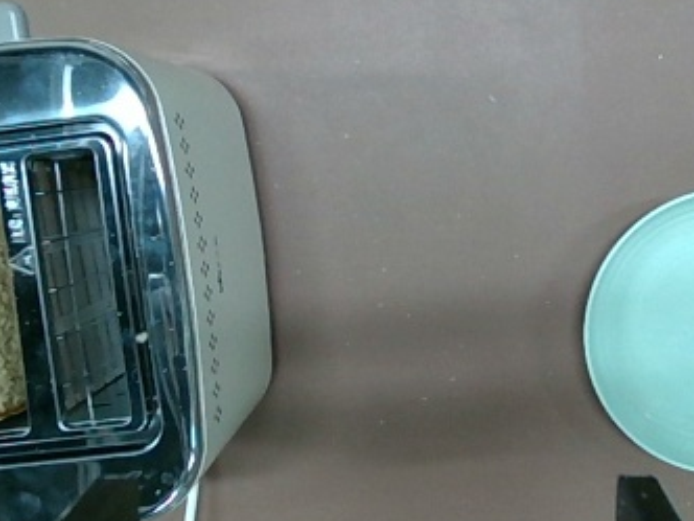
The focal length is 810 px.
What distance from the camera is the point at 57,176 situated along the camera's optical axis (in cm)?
43.5

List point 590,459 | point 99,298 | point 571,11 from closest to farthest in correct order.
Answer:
point 99,298 < point 571,11 < point 590,459

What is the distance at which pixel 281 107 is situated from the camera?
574 mm

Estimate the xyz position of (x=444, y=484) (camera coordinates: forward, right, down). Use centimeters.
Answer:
(59.7, 7.1, 16.1)

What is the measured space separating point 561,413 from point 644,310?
9.5 cm

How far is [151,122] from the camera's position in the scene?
0.40 meters

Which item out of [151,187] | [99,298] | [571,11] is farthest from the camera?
[571,11]

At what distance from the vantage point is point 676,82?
1.756ft

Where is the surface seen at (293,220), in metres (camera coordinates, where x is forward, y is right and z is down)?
(0.584, -0.037, -0.029)

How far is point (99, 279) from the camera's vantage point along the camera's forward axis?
0.46 m

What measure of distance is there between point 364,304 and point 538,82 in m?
0.20

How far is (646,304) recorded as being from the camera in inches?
21.77

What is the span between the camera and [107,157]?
1.330ft

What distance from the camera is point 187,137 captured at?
44.0 centimetres

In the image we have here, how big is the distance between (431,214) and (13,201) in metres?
0.27

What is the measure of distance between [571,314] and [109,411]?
1.019ft

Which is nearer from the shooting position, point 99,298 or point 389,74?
point 99,298

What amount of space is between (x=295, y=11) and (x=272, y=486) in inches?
13.46

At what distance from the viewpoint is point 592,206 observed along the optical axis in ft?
1.82

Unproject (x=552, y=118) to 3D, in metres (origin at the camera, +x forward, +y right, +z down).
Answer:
(0.550, 0.144, -0.099)

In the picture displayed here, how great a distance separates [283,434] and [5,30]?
1.071 ft

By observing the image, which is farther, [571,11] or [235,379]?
[571,11]
